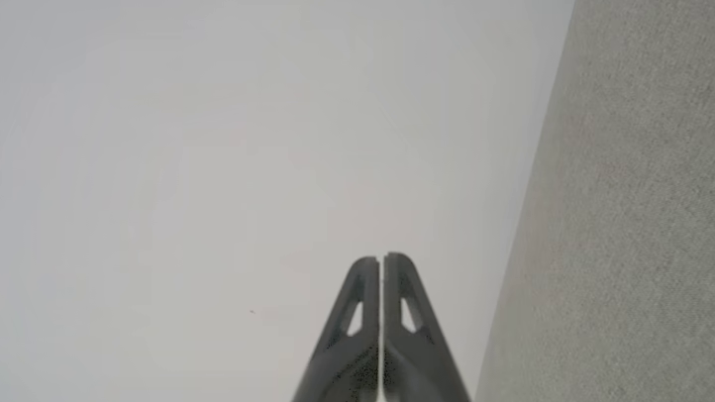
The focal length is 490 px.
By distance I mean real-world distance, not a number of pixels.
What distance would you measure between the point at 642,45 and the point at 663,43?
0.065ft

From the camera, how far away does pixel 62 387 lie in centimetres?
66.4

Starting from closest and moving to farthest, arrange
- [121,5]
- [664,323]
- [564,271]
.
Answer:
[664,323]
[564,271]
[121,5]

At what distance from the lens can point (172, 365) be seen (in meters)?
0.659

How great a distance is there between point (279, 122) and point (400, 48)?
15.2 centimetres

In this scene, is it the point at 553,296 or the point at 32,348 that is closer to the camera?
the point at 553,296

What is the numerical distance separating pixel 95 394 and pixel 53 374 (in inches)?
2.33

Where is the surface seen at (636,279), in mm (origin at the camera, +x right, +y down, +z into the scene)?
(131, 37, 227)

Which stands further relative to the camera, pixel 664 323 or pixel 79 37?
pixel 79 37

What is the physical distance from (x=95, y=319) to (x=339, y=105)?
15.91 inches

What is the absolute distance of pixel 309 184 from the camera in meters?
0.566

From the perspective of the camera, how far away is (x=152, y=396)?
0.682 meters

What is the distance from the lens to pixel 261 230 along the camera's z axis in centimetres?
58.5

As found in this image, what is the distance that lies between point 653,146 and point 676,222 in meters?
0.038

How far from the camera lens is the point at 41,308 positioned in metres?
0.608

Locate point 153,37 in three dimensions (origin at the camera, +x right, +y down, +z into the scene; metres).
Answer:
(-0.201, -0.162, 0.484)

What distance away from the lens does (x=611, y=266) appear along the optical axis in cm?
25.2

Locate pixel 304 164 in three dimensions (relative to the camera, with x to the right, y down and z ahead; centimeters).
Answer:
(-5.9, -4.1, 55.6)

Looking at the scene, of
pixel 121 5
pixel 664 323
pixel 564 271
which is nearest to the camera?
pixel 664 323

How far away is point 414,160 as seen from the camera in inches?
22.00

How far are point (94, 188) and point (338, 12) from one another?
32.5 cm

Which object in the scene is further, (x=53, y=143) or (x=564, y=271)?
(x=53, y=143)

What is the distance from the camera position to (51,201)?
0.545 meters
